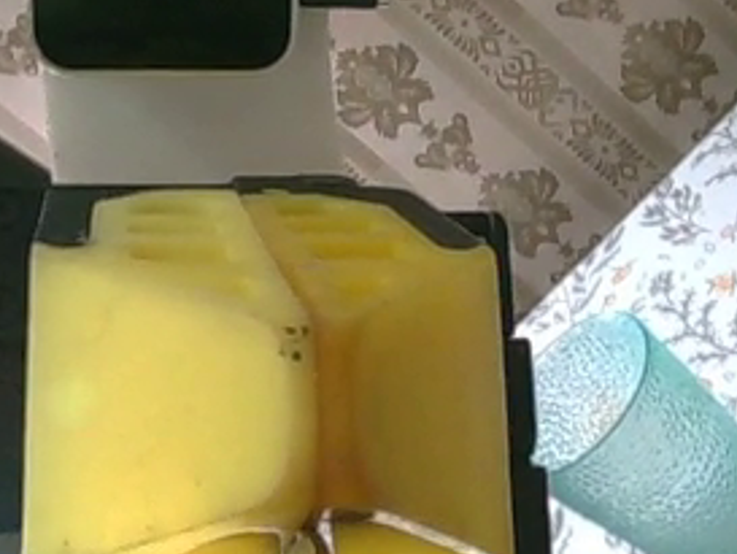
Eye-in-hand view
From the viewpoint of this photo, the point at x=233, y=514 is 8.8 cm away.
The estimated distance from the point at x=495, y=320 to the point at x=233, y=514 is 3.6 cm.
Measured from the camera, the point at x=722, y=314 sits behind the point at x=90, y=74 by 38.7 cm.
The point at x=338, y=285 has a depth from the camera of 10.0 cm.
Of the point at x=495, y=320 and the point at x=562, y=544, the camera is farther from the point at x=562, y=544.
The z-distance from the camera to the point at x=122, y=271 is 10.0 cm.
